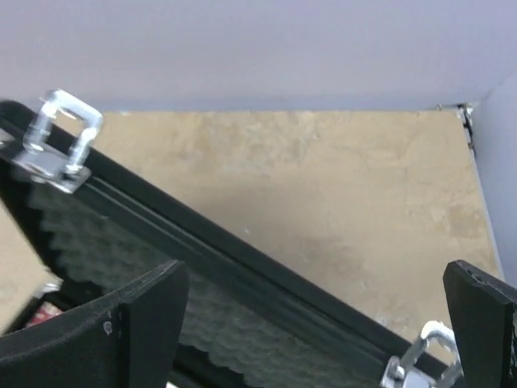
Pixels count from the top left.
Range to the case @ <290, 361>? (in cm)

28.5 cm.

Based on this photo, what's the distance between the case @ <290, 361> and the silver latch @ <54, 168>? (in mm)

177 mm.

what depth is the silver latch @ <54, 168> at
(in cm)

19.4 cm.

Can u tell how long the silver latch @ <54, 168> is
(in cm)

4.0 cm.

